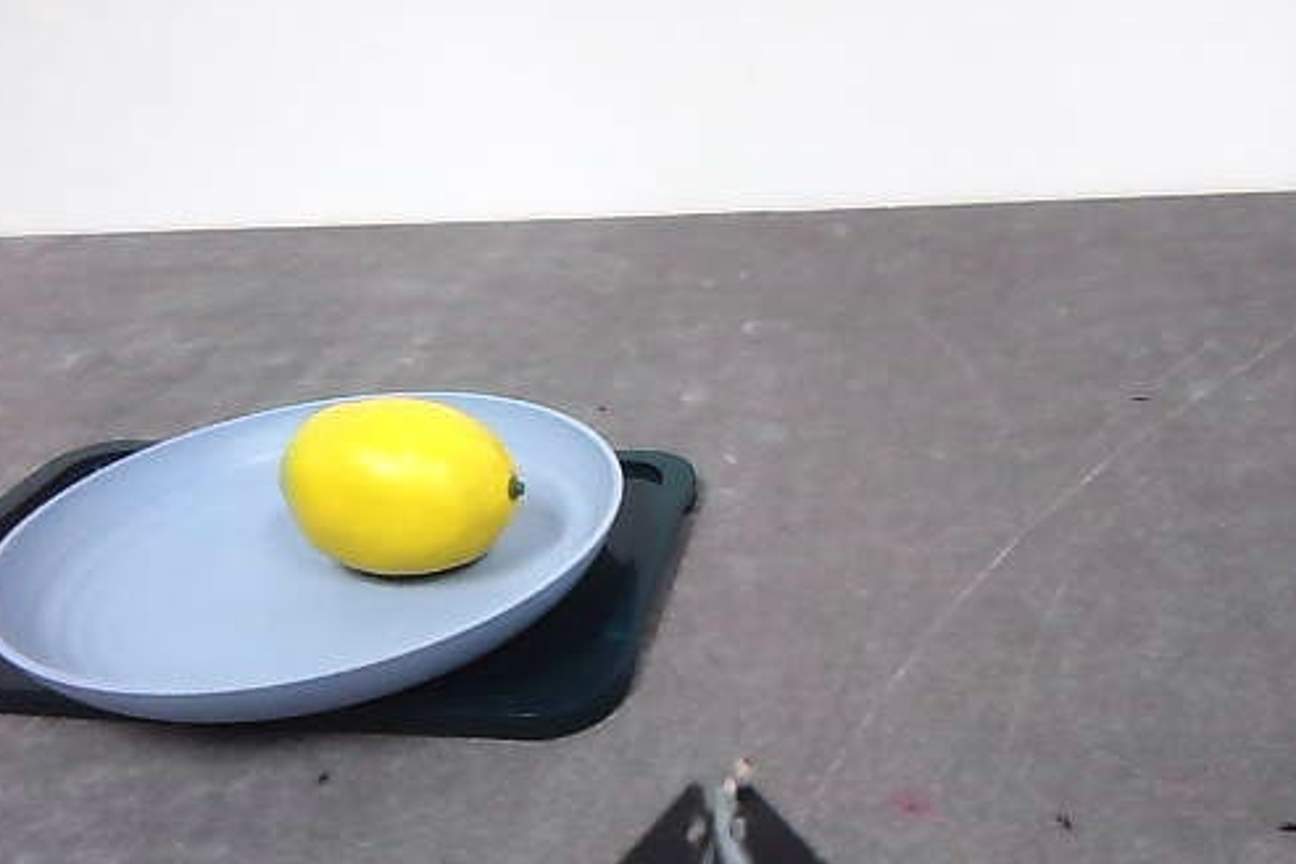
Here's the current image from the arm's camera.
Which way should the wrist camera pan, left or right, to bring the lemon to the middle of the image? left
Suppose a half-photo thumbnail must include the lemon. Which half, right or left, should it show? left
